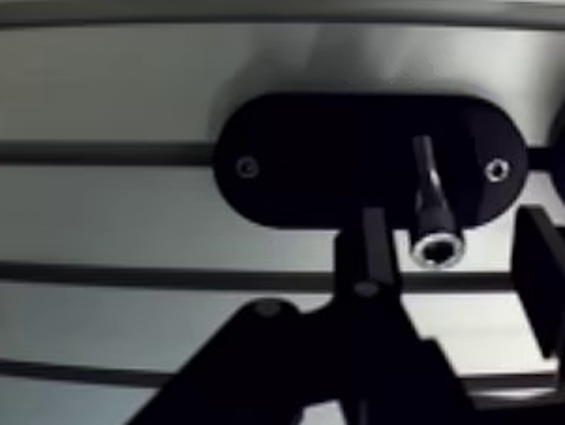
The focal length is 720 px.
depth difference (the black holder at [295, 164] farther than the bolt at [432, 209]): 4 centimetres
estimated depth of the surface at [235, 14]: 23 centimetres
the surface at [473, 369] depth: 28 centimetres
